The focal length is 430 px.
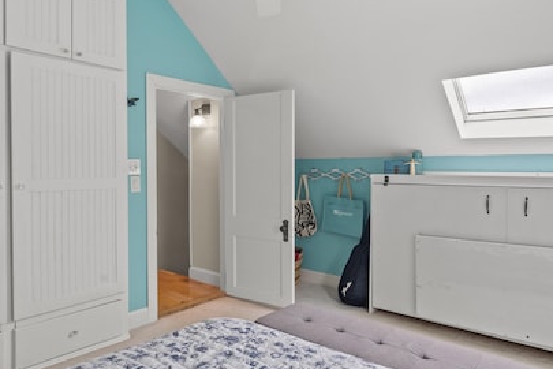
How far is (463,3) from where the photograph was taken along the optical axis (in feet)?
8.40

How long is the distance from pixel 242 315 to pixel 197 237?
1.32 m

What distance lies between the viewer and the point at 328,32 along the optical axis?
3195mm

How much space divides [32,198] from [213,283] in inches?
90.5

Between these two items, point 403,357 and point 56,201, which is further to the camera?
point 56,201

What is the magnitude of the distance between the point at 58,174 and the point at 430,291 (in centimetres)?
273

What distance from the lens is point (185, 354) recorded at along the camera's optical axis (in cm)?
169

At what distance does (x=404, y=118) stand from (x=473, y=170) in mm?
713

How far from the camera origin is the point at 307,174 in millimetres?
4708

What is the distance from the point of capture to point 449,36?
2.79 meters

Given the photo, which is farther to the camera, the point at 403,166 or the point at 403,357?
the point at 403,166

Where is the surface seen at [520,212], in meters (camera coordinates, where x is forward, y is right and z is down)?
(2.87, 1.65, 0.19)

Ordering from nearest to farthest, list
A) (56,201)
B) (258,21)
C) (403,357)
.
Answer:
(403,357) → (56,201) → (258,21)

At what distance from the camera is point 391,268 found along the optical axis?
3535 mm

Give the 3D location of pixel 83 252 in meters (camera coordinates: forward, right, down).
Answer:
(2.89, -1.25, 0.44)

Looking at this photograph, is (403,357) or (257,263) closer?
(403,357)

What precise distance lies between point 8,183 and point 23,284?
1.95 feet

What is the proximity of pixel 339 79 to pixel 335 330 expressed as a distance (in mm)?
2145

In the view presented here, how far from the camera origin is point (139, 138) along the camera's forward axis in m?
3.34

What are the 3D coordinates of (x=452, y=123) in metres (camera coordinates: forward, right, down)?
(3.37, 1.39, -0.48)

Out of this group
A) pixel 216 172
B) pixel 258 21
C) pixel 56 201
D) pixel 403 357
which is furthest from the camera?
pixel 216 172

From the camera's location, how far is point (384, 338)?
2016 mm

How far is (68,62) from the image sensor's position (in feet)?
9.10
